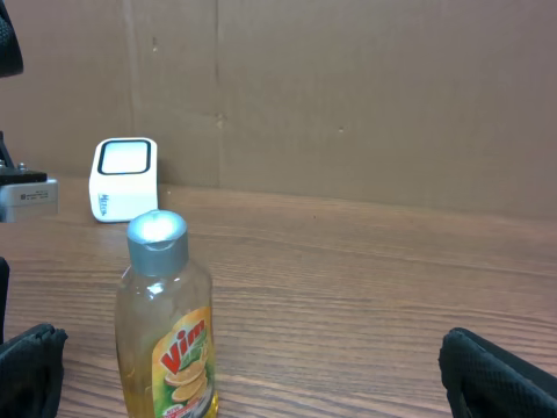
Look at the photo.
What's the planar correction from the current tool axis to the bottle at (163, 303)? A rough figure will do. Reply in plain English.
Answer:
You'd move 0.05 m left and 0.06 m down.
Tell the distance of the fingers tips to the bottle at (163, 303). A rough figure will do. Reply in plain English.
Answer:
Estimated at 0.12 m.
